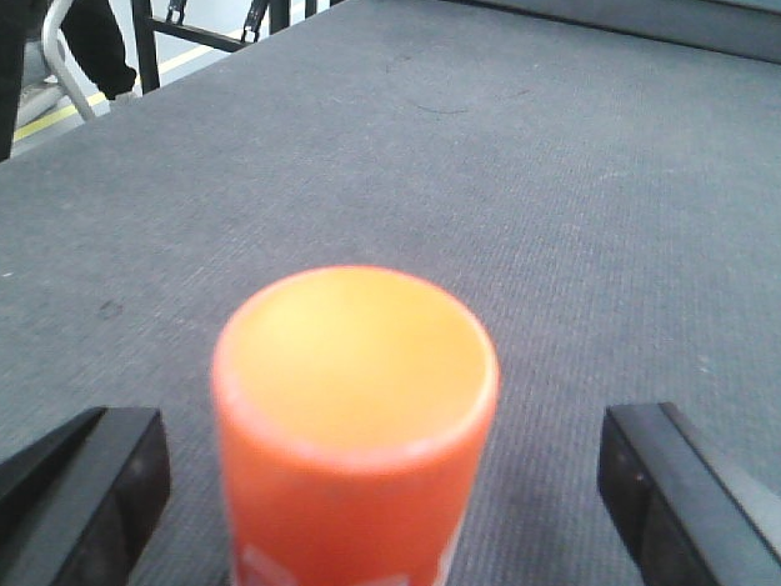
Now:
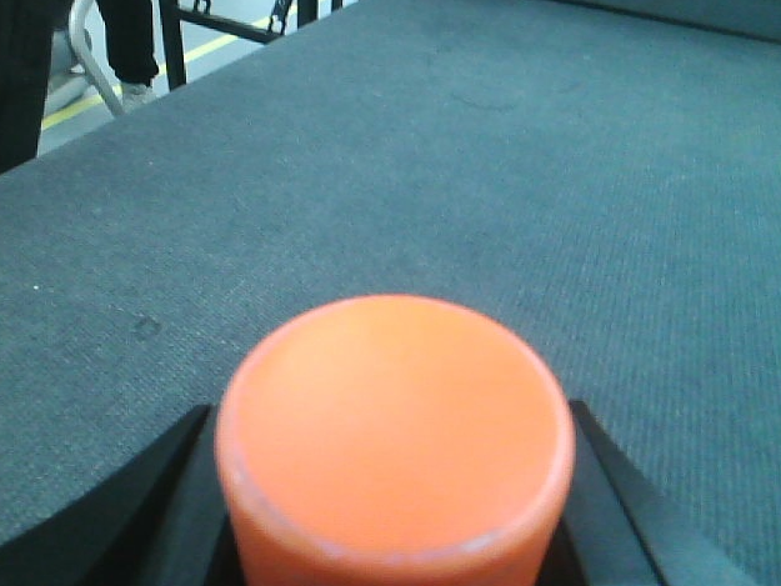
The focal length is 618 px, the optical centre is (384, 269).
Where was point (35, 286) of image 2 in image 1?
[7, 274]
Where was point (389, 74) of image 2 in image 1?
[348, 81]
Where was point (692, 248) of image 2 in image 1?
[618, 237]
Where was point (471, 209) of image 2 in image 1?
[418, 203]
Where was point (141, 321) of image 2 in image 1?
[105, 304]
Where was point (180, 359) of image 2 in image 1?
[141, 336]
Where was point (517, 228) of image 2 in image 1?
[460, 220]
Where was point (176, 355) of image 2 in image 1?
[138, 333]
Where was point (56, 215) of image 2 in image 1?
[27, 210]
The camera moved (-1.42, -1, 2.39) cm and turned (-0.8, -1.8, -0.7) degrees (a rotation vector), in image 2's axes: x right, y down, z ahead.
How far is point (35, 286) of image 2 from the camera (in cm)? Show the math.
In image 1: (7, 274)
Lens distortion: small
With the camera's turn undone = (7, 274) rotated by (0.8, 1.8, 0.7) degrees = (33, 261)
Disparity in y = 261 - 286 = -25 px
Pixels from centre = 261 - 269 = -8 px
Depth = (focal length * move down - pixels from centre * move ahead) / disparity = (618 * (-1) - (-8) * 2.39) / (-25) = (-618 - (-19.12)) / (-25) = -598.88 / (-25) = 24.0 cm
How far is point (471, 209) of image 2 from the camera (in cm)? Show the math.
In image 1: (418, 203)
Lens distortion: small
With the camera's turn undone = (418, 203) rotated by (0.8, 1.8, 0.7) degrees = (438, 195)
Disparity in x = 438 - 471 = -33 px
Pixels from centre = 438 - 384 = 54 px
Depth = (focal length * move right - pixels from centre * move ahead) / disparity = (618 * (-1.42) - 54 * 2.39) / (-33) = (-877.56 - 129.06) / (-33) = -1006.62 / (-33) = 30.5 cm
